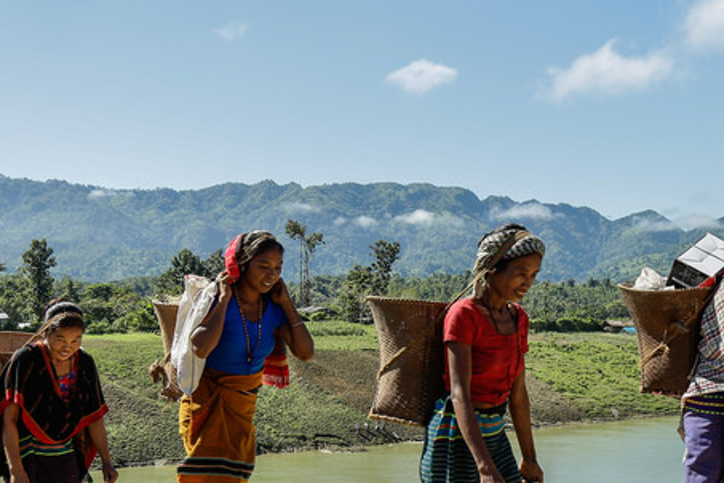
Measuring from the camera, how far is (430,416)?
12.0 feet

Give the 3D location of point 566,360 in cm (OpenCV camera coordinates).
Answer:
(814, 473, 3957)

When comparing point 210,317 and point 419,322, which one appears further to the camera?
point 210,317

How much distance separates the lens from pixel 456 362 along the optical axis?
3.41 m

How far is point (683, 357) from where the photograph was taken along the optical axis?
14.2 feet

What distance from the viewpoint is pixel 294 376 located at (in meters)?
31.9

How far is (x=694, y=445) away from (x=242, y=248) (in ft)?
7.05

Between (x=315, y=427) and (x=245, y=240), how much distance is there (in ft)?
76.9

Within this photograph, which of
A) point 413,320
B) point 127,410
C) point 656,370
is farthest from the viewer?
point 127,410

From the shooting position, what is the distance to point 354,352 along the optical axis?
3467cm

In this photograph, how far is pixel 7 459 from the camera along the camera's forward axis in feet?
15.8

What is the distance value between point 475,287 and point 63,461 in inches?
97.0

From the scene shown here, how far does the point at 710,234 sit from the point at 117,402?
2483 cm

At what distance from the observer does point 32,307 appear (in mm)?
54092

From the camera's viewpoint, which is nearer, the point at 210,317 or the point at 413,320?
the point at 413,320

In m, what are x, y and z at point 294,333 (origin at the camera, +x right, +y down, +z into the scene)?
(-0.30, 0.43, 4.73)

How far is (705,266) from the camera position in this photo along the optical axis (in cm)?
449

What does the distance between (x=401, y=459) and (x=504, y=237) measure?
22439 mm

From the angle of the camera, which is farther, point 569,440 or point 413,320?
point 569,440

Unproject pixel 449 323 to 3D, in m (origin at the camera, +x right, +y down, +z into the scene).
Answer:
(0.30, 0.28, 3.44)

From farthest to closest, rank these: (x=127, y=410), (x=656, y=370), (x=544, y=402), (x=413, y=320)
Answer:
(x=544, y=402)
(x=127, y=410)
(x=656, y=370)
(x=413, y=320)

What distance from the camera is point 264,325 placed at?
4701mm

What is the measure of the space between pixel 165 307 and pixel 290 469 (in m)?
18.9
